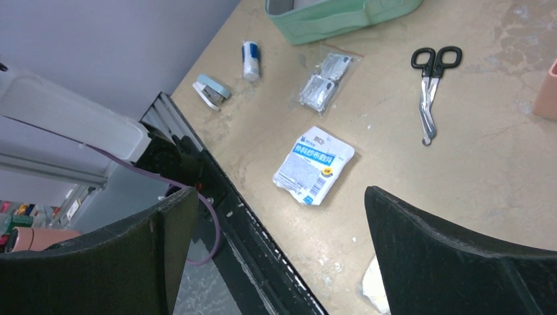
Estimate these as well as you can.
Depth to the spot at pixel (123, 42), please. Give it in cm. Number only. 62
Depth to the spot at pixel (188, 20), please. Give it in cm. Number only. 67
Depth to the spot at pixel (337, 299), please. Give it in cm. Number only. 38
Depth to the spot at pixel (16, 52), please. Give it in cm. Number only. 54
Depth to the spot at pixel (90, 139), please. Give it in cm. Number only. 40
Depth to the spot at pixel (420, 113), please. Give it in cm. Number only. 39
